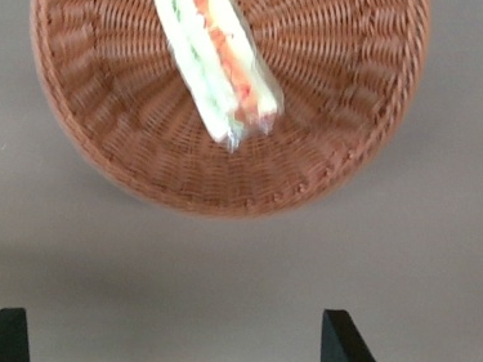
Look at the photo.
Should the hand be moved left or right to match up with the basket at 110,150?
Left.

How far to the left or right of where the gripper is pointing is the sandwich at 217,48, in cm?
Right by 1.4 centimeters.

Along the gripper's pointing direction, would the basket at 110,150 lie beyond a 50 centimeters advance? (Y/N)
N.

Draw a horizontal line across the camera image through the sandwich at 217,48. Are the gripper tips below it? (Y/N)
Y.

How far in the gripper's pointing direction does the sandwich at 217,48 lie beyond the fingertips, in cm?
~18.7 centimeters.

